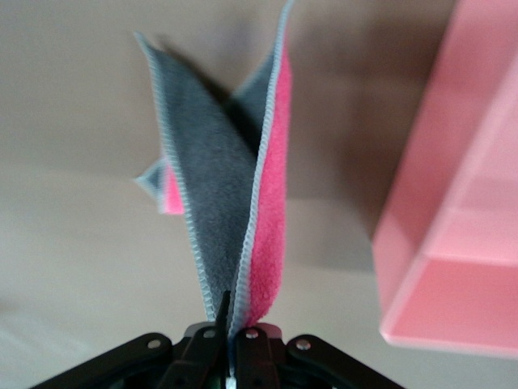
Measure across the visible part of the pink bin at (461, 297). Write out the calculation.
Real size ≈ 25.7 cm
Opposite edges: (445, 36), (445, 348)
Apparent size = 348 - 36 = 312 px
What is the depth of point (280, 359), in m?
0.109
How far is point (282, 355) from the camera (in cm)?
11.1
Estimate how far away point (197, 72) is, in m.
0.254
